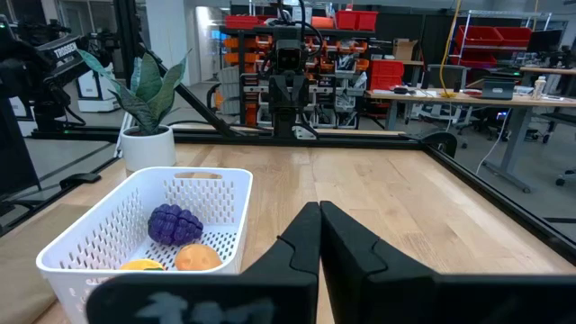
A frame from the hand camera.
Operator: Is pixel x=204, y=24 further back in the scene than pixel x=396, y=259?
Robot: yes
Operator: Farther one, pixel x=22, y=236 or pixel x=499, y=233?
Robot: pixel x=499, y=233
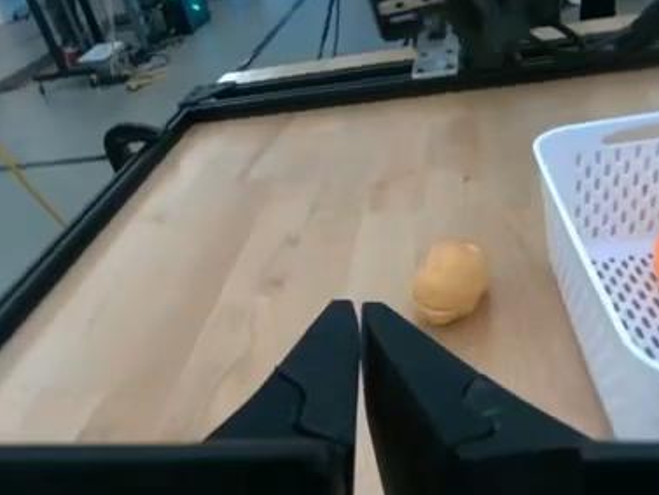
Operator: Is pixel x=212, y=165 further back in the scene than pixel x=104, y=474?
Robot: yes
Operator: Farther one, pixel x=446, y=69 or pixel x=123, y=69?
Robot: pixel x=123, y=69
